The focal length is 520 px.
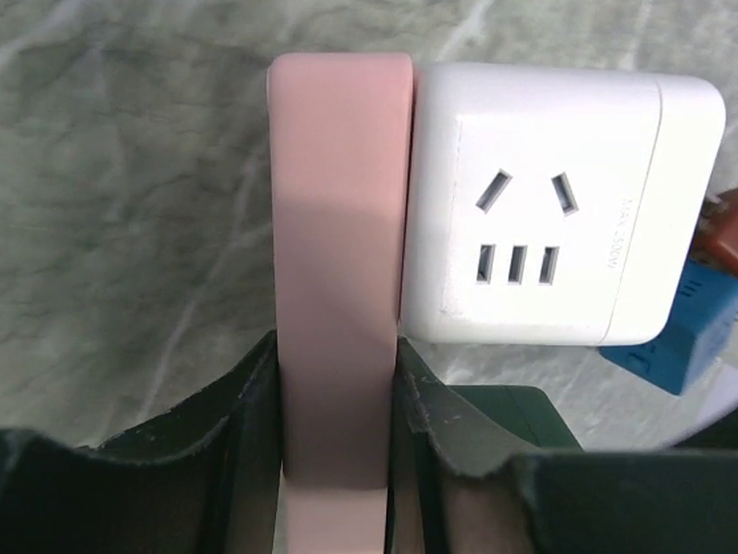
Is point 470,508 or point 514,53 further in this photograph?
point 514,53

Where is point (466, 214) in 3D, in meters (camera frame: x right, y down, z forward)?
(0.017, -0.011, 0.090)

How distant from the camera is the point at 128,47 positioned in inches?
4.65

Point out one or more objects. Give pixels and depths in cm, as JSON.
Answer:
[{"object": "flat pink plug", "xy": [337, 229], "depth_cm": 9.6}, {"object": "white cube socket", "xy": [551, 201], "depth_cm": 8.8}]

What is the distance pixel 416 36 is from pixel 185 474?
15.0 cm

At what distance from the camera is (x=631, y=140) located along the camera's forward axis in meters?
0.085

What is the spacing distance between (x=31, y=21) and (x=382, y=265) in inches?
3.47

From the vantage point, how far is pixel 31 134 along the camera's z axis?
0.113 meters

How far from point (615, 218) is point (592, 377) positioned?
33.1 centimetres

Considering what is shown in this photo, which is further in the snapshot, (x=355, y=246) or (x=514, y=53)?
(x=514, y=53)

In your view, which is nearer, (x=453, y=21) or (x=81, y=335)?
(x=81, y=335)

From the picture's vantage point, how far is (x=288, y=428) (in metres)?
0.122

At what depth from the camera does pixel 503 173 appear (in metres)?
0.087

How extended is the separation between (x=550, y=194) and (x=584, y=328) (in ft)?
0.097

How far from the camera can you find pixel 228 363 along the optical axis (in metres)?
0.171

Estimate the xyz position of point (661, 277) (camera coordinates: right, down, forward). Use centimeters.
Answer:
(5.5, 0.0, 9.7)

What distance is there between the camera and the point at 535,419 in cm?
16.2

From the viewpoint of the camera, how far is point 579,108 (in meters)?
0.084
